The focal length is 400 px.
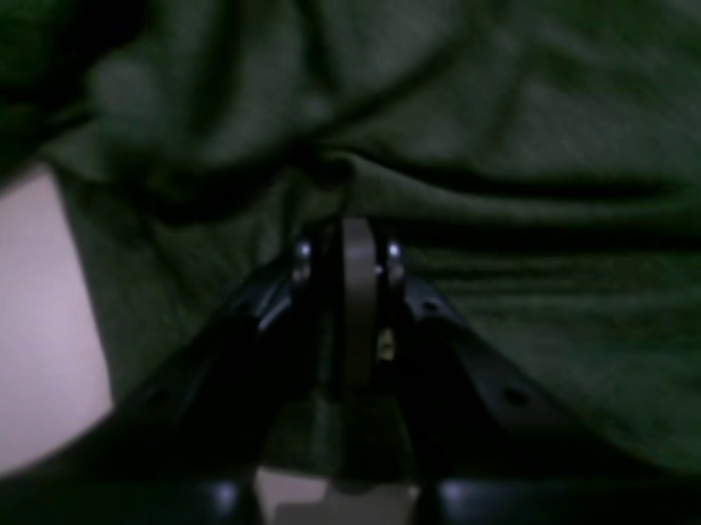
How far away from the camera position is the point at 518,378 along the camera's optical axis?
64mm

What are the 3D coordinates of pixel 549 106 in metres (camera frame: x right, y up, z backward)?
(0.060, 0.047, -0.121)

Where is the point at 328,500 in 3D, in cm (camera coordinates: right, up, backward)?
(-0.6, -5.9, -9.7)

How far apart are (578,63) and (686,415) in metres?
0.106

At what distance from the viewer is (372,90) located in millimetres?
117

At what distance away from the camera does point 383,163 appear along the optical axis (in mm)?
115

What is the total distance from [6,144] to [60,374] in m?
0.066

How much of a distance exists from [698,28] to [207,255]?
0.170 meters

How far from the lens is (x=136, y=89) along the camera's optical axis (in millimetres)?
110

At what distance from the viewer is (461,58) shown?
0.123 metres

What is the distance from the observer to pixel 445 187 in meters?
0.115

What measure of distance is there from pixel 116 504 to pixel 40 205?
9.9 cm

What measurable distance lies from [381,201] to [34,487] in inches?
3.60

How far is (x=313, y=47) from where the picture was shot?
0.392 feet

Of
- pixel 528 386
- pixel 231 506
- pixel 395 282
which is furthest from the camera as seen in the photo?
pixel 395 282

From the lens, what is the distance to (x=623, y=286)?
112 mm

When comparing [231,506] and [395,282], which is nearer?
[231,506]

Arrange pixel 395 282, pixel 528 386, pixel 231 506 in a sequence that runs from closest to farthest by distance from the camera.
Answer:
pixel 231 506 < pixel 528 386 < pixel 395 282

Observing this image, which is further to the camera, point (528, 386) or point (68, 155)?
point (68, 155)

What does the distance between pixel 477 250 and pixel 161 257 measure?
87 millimetres

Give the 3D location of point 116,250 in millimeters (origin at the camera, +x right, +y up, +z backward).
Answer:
(-63, 3, -105)

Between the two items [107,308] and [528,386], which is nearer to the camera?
[528,386]

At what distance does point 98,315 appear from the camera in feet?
0.328
